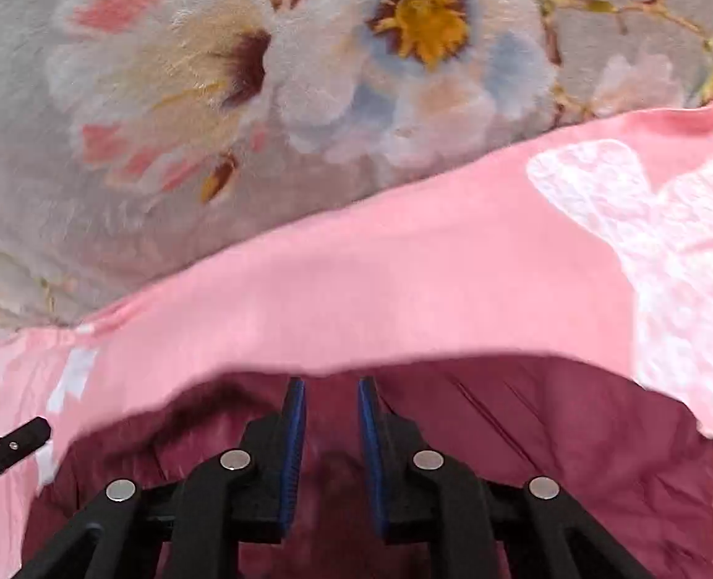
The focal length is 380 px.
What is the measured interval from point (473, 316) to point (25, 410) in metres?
0.53

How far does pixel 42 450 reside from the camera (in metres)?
0.30

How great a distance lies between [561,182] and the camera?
0.893 feet

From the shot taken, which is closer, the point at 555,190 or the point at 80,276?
the point at 555,190

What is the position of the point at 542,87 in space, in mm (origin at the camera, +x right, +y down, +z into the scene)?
(155, -163, 253)

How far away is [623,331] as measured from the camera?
0.19 metres

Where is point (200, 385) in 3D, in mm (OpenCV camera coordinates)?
(-89, 55, 201)

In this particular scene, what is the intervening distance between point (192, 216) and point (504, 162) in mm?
275

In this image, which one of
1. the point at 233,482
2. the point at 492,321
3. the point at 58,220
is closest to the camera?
the point at 233,482

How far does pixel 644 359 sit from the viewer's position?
173 millimetres

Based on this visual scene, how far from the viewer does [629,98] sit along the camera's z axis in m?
0.25

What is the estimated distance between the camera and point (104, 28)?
0.478ft

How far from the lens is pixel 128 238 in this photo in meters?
0.30

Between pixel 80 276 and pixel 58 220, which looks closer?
pixel 58 220

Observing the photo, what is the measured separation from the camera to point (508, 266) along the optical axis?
0.806ft

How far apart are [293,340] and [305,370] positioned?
0.086ft

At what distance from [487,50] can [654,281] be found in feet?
0.64

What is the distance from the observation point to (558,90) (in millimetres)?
255

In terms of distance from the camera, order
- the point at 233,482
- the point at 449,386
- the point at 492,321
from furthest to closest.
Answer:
the point at 492,321, the point at 449,386, the point at 233,482

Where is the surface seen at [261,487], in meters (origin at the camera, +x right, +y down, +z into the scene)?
(-0.020, 0.042, 0.071)

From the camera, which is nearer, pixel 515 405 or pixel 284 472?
pixel 284 472

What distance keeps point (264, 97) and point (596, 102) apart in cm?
28.4

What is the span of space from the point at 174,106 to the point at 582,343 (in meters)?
0.29
